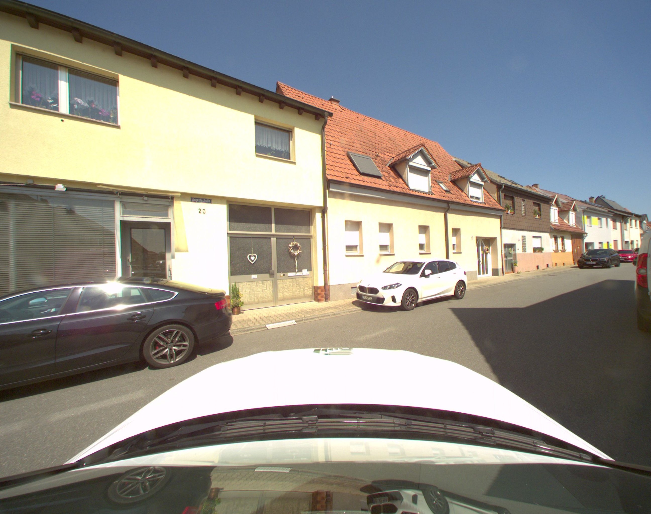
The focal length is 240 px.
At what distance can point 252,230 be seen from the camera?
7648 millimetres

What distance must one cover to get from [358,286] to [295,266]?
224 cm

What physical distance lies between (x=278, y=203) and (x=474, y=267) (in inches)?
466

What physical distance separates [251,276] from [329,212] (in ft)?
11.5

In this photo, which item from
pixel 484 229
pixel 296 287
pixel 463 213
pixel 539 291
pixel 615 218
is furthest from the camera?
pixel 615 218

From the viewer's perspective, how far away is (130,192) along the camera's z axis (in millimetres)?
5840

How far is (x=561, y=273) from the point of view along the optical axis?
1677 cm

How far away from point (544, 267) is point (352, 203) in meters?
20.1

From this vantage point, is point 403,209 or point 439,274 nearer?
point 439,274

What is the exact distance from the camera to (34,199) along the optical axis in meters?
5.10

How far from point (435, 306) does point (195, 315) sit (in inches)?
252

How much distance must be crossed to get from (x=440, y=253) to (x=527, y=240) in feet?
36.6

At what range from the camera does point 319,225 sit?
8.63 metres

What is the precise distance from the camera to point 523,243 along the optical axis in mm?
17881

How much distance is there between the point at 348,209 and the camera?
9.22m

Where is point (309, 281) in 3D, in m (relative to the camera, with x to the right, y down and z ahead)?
(-0.74, 0.90, 8.71)

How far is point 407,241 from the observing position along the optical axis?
1097 centimetres

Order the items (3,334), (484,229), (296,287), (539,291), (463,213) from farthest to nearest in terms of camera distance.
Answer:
1. (484,229)
2. (463,213)
3. (539,291)
4. (296,287)
5. (3,334)

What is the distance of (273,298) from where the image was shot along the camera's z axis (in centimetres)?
794

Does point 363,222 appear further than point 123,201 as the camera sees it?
Yes

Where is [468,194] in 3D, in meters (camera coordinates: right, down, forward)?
(7.90, -3.42, 13.92)

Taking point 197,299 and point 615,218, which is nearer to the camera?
point 197,299

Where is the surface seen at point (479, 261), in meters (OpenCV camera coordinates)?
(9.25, 0.39, 15.11)
